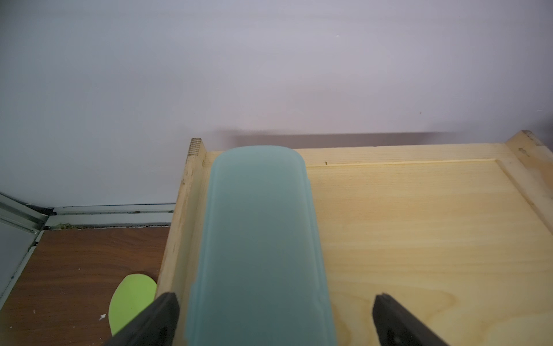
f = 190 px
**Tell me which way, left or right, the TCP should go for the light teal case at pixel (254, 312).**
left

